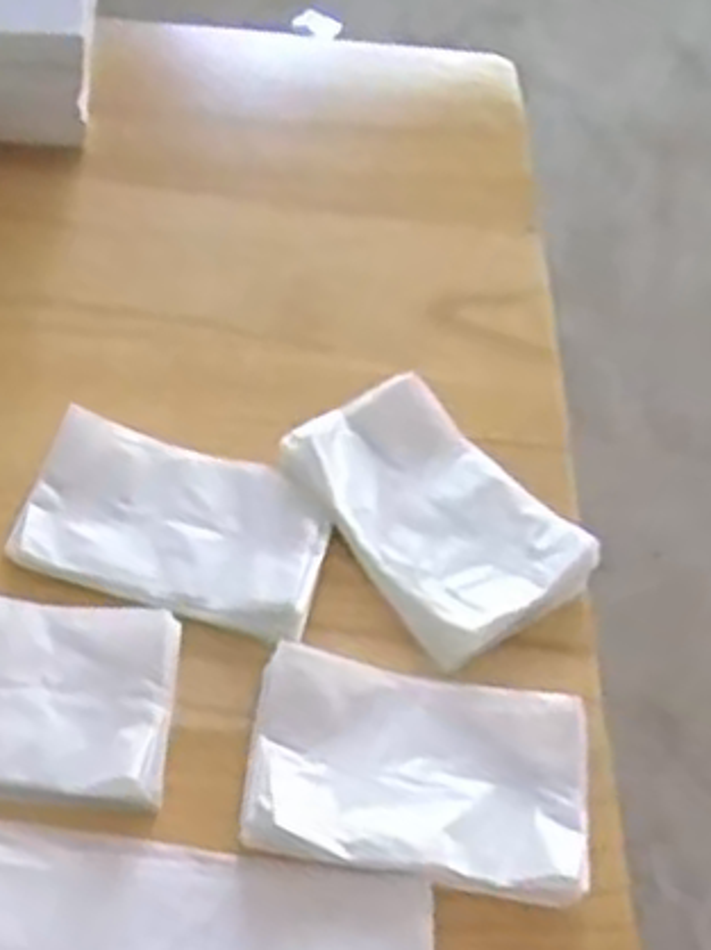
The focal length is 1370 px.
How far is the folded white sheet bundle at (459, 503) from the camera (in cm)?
61.6
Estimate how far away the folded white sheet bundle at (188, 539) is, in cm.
60.4
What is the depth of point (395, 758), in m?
0.532
